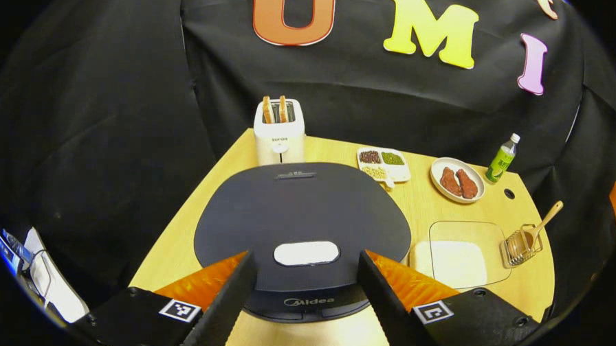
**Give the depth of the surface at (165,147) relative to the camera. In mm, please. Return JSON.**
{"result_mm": 685}

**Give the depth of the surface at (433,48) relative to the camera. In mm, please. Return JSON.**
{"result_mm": 500}

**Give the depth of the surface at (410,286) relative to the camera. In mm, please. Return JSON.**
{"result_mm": 97}

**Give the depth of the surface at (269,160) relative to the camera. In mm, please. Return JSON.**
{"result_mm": 483}

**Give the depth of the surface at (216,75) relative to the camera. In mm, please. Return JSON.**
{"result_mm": 694}

